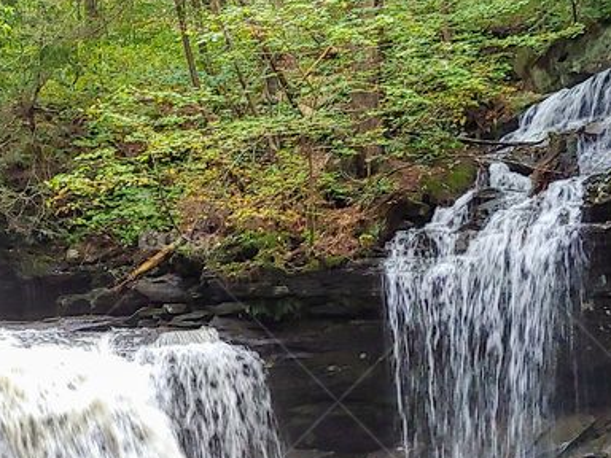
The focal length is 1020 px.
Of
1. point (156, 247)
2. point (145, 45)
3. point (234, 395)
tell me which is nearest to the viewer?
point (234, 395)

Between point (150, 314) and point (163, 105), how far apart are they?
3.82 metres

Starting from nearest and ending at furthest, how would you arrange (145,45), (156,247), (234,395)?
(234,395) → (156,247) → (145,45)

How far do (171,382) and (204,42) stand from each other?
4.58 metres

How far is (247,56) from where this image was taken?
14.0 metres

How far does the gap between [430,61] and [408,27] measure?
524 millimetres

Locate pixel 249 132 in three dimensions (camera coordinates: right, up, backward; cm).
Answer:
(-75, 123, -1341)

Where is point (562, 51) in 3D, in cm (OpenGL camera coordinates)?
(377, 260, -1644)

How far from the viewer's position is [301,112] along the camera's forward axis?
45.4 feet

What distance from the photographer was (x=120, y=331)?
1312 cm

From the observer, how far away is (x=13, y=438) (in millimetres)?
10022

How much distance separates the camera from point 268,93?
629 inches

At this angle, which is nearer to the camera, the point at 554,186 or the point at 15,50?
the point at 554,186

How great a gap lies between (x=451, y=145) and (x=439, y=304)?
2.67 meters

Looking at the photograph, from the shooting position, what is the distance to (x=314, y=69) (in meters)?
13.4

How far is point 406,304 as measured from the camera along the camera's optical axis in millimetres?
12732

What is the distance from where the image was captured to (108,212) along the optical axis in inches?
588

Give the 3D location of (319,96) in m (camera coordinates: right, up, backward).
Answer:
(0.14, 1.73, -13.92)

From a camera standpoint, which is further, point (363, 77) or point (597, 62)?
point (597, 62)

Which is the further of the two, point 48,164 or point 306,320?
point 48,164

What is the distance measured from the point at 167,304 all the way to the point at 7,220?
11.1ft

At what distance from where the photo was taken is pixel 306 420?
12.7 meters

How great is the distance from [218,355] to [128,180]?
10.9 feet
